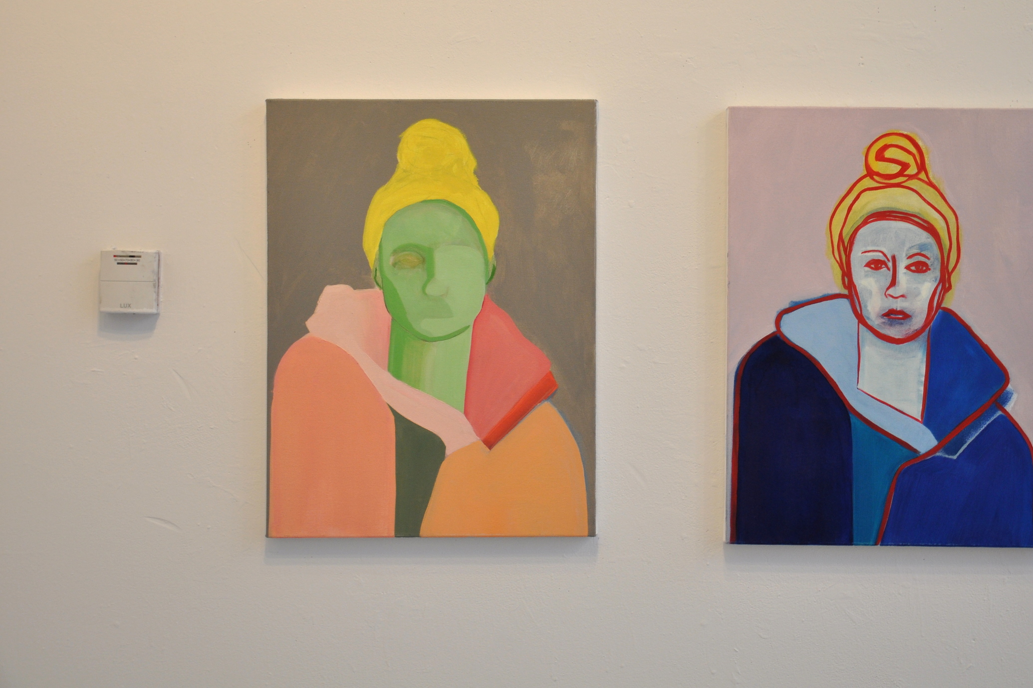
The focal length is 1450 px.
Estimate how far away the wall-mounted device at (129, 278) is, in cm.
203.9
